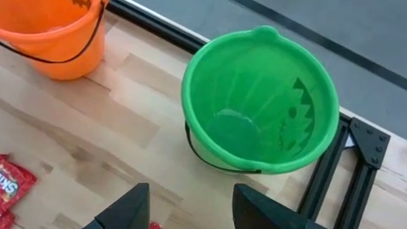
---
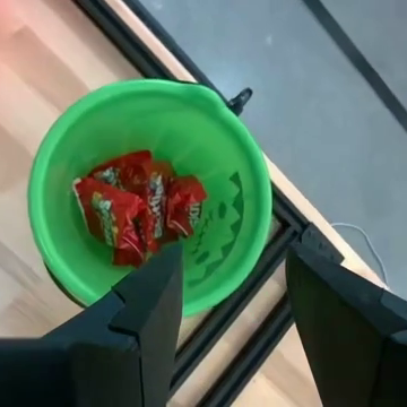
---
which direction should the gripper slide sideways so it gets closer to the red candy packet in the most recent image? Left
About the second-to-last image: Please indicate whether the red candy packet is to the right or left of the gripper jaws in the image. Left
